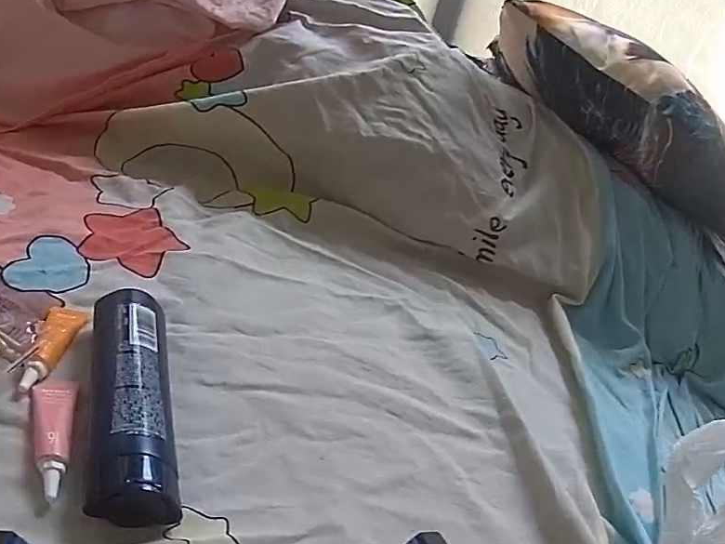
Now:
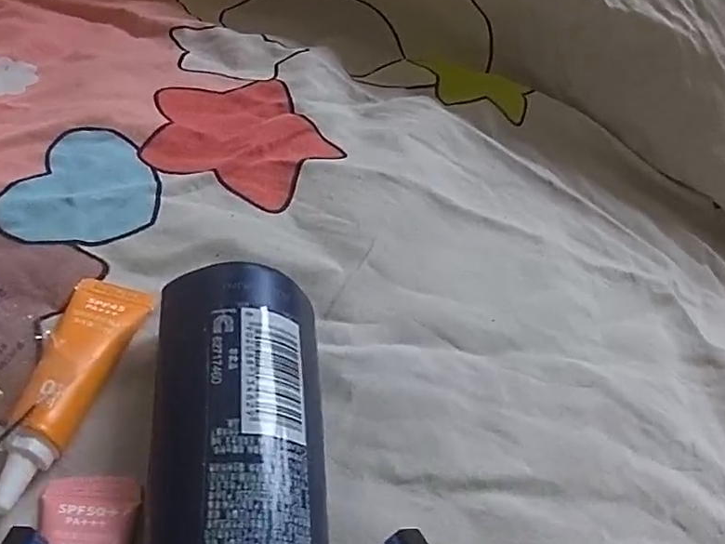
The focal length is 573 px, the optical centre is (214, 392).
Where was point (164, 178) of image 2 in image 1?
[91, 262]
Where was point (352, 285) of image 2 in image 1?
[187, 308]
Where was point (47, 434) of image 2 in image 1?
[44, 360]
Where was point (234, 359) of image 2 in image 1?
[126, 321]
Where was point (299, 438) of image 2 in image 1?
[154, 350]
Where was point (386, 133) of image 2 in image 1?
[213, 234]
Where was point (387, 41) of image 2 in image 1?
[226, 176]
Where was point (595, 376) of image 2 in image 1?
[330, 344]
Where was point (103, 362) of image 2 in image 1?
[67, 335]
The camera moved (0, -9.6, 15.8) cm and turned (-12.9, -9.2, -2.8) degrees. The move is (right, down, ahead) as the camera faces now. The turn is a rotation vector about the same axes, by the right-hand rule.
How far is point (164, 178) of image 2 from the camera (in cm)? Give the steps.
In image 1: (91, 262)
Lens distortion: too large to triangulate
Depth ≈ 19.2 cm
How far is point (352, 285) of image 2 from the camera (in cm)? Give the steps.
In image 1: (187, 308)
Lens distortion: small
With the camera's turn undone = (187, 308) rotated by (12.9, 9.2, 2.8) degrees = (289, 169)
Disparity in y = 169 − 285 = -116 px
Pixels from centre = 169 − 392 = -223 px
Depth = (focal length × move down − pixels from centre × move ahead) ÷ disparity = (573 × (-9.6) − (-223) × 15.8) ÷ (-116) = (-5500.8 − (-3523.4)) ÷ (-116) = -1977.4 ÷ (-116) = 17.0 cm
